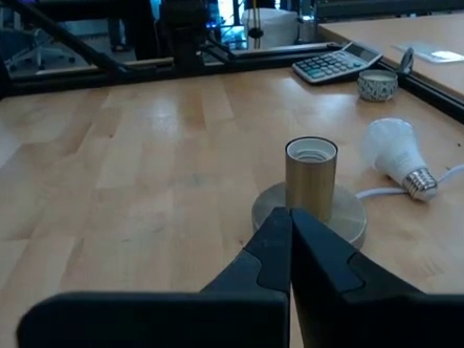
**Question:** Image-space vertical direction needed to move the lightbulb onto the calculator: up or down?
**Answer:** up

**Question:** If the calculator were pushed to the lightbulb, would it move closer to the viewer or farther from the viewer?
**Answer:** closer

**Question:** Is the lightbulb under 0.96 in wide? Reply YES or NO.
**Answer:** NO

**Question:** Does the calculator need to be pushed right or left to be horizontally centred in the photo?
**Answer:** left

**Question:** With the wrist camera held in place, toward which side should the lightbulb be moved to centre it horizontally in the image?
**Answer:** left

